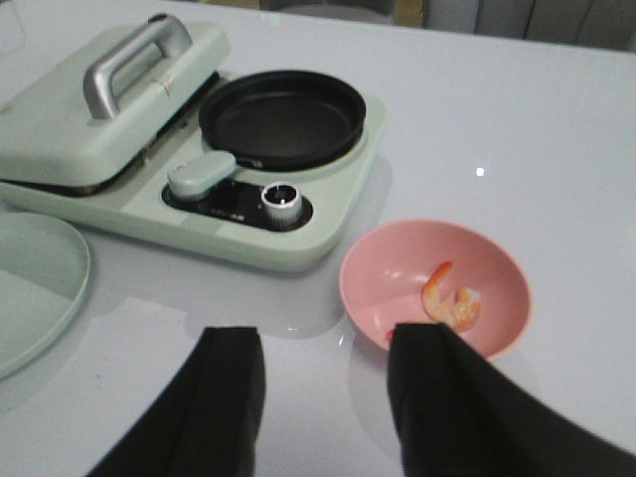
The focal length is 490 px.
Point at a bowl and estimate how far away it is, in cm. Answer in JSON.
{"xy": [388, 267], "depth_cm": 39.6}
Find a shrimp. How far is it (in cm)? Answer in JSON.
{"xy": [458, 315], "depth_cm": 37.7}
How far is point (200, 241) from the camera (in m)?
0.40
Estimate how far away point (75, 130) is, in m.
0.40
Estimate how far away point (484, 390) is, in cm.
8.2
